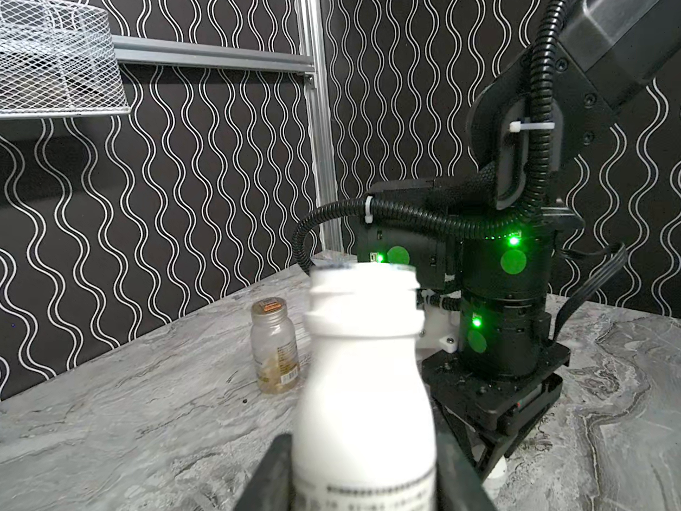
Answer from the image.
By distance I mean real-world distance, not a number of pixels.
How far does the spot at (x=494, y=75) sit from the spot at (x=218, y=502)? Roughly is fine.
~64 centimetres

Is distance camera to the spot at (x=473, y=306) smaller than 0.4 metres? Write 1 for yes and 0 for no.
1

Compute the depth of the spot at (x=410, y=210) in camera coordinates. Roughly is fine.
~23 centimetres

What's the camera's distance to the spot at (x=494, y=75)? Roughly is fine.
~57 centimetres

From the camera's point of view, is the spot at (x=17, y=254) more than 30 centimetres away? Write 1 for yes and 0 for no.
1

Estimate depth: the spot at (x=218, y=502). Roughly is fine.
~32 centimetres

